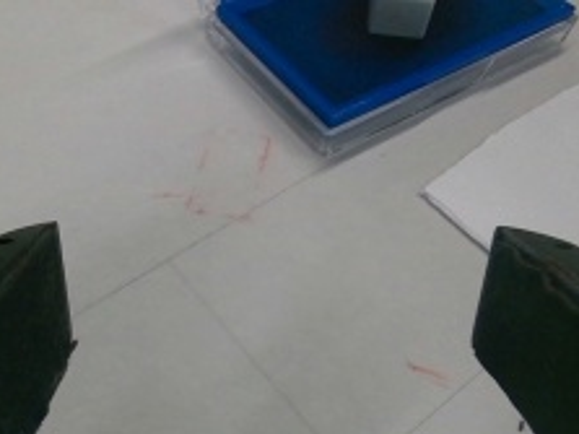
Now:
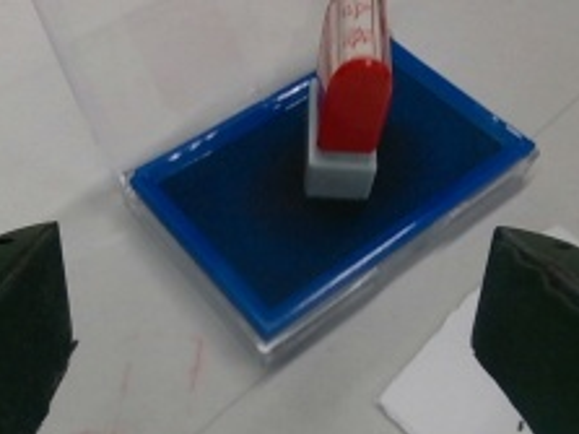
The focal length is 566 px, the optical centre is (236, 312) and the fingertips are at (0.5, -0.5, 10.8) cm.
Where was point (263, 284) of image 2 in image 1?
[329, 89]
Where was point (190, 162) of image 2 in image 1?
[271, 0]
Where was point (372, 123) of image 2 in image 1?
out of view
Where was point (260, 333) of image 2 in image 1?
[325, 123]
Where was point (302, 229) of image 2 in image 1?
[364, 56]
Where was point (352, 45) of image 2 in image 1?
out of view
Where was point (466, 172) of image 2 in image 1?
[511, 25]
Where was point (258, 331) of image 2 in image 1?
[323, 121]
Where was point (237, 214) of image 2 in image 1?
[309, 39]
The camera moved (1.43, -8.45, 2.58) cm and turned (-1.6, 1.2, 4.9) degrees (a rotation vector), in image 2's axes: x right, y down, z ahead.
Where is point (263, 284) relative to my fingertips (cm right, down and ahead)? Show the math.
Match in image 1: (329, 89)
Lens distortion: small
Without the rotation = (329, 89) rotated by (1.6, -1.2, -4.9) degrees = (298, 65)
Disparity in y = 65 - 284 = -219 px
Pixels from centre = 65 - 312 = -247 px
Depth = (focal length * move down - pixels from centre * move ahead) / disparity = (566 * (-8.45) - (-247) * 2.58) / (-219) = (-4782.7 - (-637.26)) / (-219) = -4145.44 / (-219) = 18.9 cm
Right of the camera = (x - centre x) * depth / focal length = (263 - 236) * 18.9 / 566 = 0.9 cm
Down from the camera = (y - centre y) * depth / focal length = (284 - 312) * 18.9 / 566 = -0.9 cm
Offset = (right, down, depth) - fingertips = (0.9, -0.9, 18.9) - (0.5, -0.5, 10.8) = (0.4, -0.4, 8.1) cm
If I closed now, would that point be between the fingertips? no
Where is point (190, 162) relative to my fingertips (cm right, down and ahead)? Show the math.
Match in image 1: (271, 0)
Lens distortion: small
Without the rotation = (271, 0) rotated by (1.6, -1.2, -4.9) degrees = (232, -22)
Disparity in y = -22 - 162 = -184 px
Pixels from centre = -22 - 312 = -334 px
Depth = (focal length * move down - pixels from centre * move ahead) / disparity = (566 * (-8.45) - (-334) * 2.58) / (-184) = (-4782.7 - (-861.72)) / (-184) = -3920.98 / (-184) = 21.3 cm
Right of the camera = (x - centre x) * depth / focal length = (190 - 236) * 21.3 / 566 = -1.7 cm
Down from the camera = (y - centre y) * depth / focal length = (162 - 312) * 21.3 / 566 = -5.6 cm
Offset = (right, down, depth) - fingertips = (-1.7, -5.6, 21.3) - (0.5, -0.5, 10.8) = (-2.2, -5.1, 10.5) cm
If I closed now, would that point be between the fingertips? no
